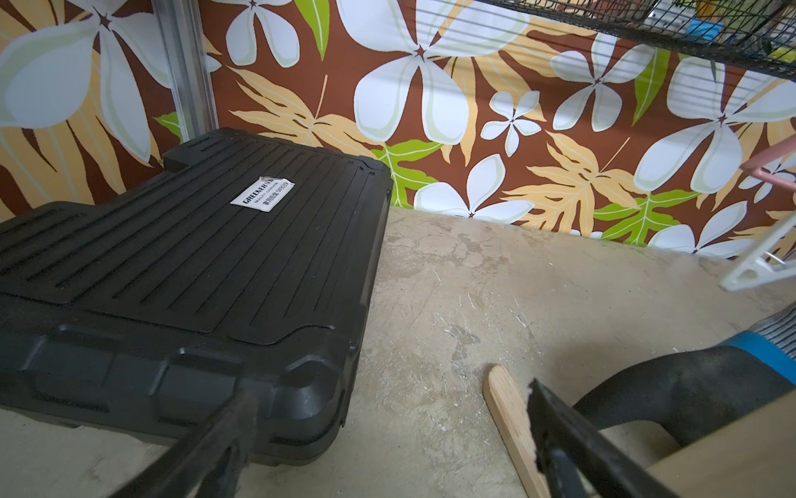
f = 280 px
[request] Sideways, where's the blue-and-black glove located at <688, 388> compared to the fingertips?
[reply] 19.5 centimetres right
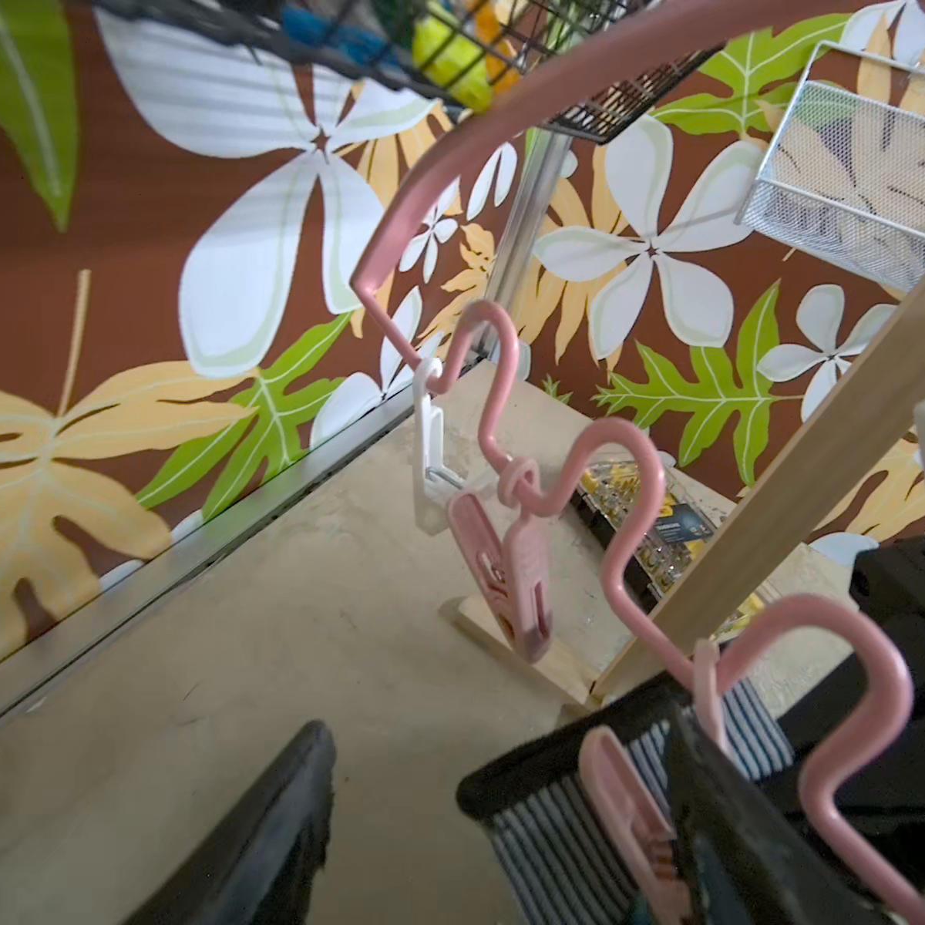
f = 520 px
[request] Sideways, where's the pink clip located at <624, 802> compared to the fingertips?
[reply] 2.5 centimetres right
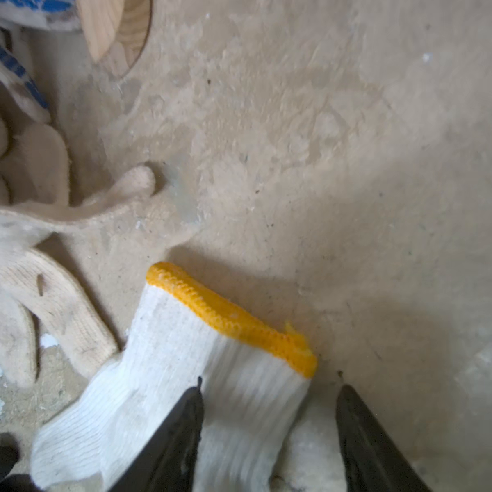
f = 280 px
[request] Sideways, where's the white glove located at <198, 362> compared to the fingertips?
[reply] 2.6 centimetres left
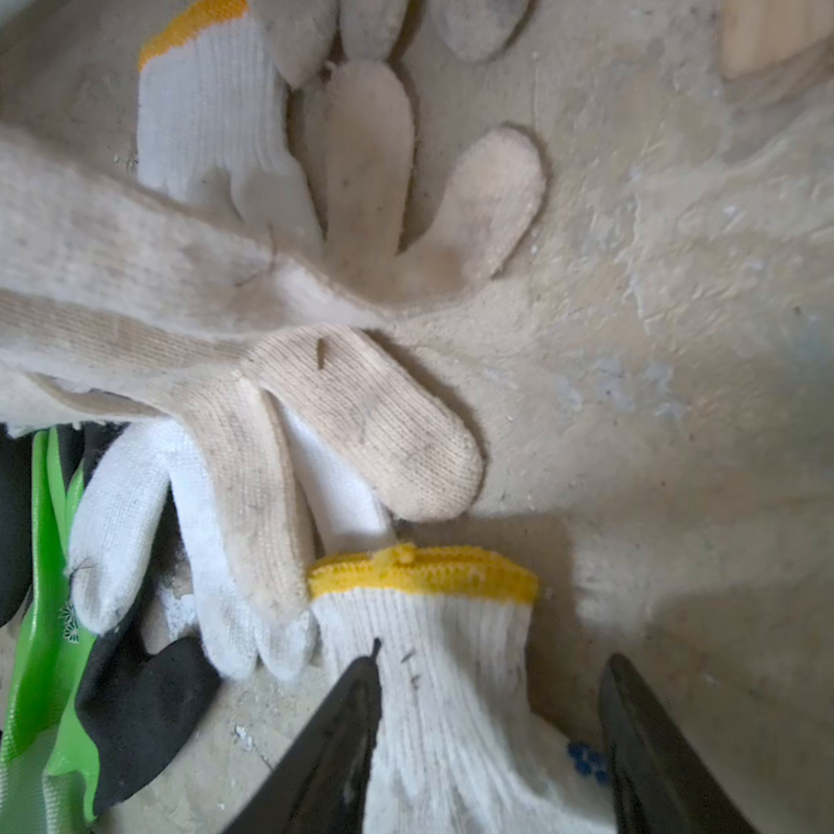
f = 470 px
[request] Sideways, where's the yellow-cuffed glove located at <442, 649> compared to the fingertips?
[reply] 1.0 centimetres left
